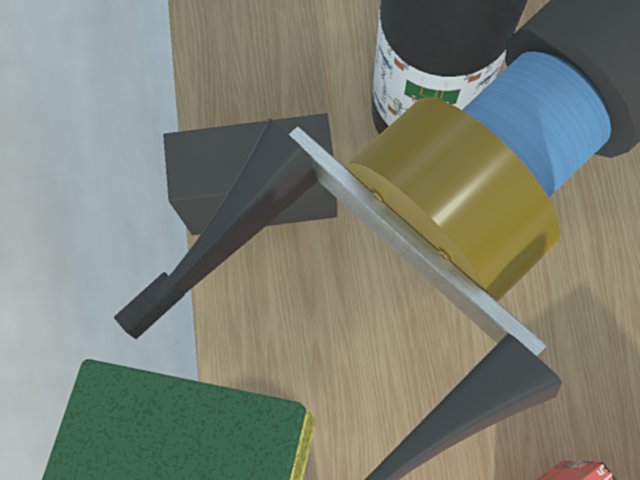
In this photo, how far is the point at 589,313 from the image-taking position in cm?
64.1

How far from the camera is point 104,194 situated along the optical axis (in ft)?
2.493

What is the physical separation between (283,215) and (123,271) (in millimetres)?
230

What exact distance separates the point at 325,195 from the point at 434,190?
329mm

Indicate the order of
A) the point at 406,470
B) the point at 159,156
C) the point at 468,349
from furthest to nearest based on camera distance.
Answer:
the point at 159,156 → the point at 468,349 → the point at 406,470

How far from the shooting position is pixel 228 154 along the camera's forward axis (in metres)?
0.578

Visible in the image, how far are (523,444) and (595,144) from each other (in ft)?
1.199

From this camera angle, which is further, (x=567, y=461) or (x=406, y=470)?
(x=567, y=461)

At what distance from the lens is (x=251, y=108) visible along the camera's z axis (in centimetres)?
69.0

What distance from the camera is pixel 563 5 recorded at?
30.8cm

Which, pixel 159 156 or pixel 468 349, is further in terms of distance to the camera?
pixel 159 156

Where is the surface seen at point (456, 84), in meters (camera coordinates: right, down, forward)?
(0.088, -0.101, 0.536)

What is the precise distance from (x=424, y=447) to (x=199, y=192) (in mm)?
337

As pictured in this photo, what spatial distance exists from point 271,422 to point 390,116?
0.381m

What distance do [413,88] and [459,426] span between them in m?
0.326

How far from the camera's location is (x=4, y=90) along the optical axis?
534 millimetres

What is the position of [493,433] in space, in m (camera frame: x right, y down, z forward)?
(0.130, 0.145, 0.621)

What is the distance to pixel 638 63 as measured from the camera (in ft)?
0.967

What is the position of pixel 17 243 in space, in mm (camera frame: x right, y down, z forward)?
(-191, 2, 524)

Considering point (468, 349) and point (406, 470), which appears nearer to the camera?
point (406, 470)

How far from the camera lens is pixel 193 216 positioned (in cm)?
61.3

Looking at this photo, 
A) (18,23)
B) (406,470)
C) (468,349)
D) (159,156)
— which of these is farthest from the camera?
(159,156)

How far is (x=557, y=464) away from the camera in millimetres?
612
